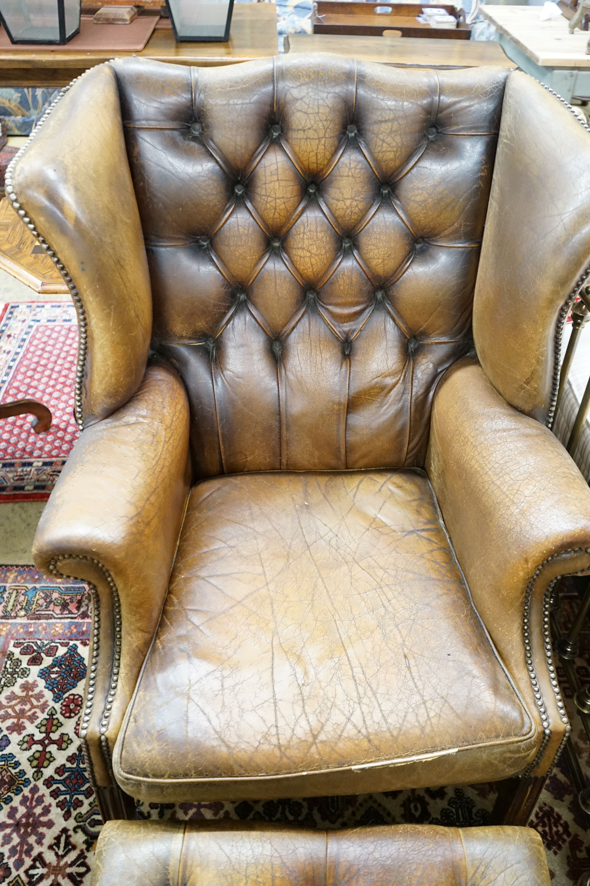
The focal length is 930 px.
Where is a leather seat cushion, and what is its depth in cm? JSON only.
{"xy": [317, 648], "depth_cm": 134.7}
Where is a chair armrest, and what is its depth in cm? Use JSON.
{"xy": [121, 543], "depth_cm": 126.4}
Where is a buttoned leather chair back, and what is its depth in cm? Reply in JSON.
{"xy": [310, 249], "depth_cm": 156.7}
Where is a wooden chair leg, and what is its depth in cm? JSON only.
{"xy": [517, 799], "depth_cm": 138.8}
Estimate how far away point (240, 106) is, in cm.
148.9
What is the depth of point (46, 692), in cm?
175.0
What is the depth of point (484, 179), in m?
1.534
